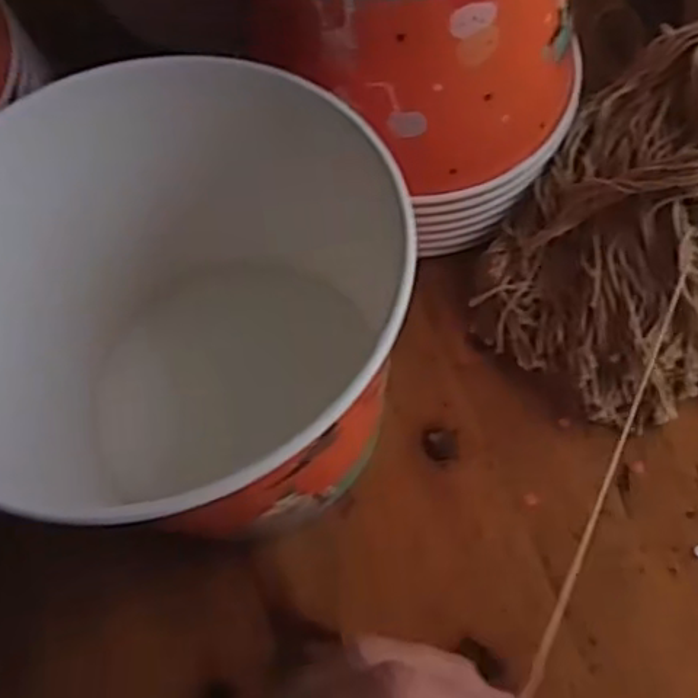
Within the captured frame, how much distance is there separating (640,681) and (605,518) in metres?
0.066

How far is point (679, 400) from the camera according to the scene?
363mm

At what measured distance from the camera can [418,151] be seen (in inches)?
13.33

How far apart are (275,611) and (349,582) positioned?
0.032 meters

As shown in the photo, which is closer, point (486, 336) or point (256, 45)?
point (256, 45)

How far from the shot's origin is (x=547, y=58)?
0.328 metres

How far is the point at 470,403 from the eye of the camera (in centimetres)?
38.2

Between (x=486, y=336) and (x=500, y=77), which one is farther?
(x=486, y=336)

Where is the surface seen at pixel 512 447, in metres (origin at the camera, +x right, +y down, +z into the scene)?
(0.076, 0.045, 0.371)

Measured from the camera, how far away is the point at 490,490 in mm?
366

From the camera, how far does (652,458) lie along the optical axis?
1.178ft

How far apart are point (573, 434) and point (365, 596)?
0.116 meters

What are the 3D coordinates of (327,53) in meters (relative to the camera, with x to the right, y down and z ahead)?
(-0.007, -0.111, 0.306)

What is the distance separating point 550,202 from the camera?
37.5 cm

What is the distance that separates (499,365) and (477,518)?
0.072 metres

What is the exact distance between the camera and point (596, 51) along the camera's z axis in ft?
1.463

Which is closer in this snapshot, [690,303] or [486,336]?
[690,303]

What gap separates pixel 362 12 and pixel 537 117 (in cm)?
10.7

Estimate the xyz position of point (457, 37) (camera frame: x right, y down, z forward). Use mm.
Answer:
(40, -113, 290)

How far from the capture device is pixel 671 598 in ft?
1.106

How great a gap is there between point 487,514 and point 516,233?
130 millimetres
